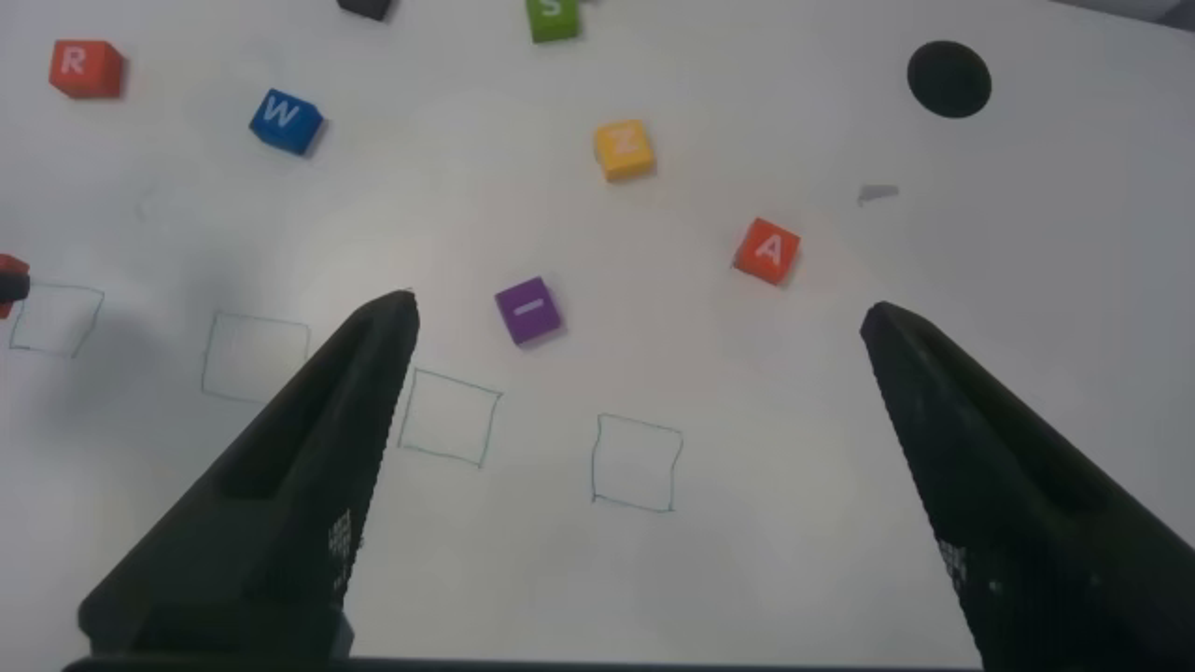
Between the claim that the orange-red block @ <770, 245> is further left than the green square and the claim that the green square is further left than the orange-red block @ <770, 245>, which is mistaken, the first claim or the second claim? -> The first claim.
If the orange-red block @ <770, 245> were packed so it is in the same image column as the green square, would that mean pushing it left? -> Yes.
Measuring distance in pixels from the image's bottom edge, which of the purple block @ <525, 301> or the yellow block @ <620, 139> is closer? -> The purple block.
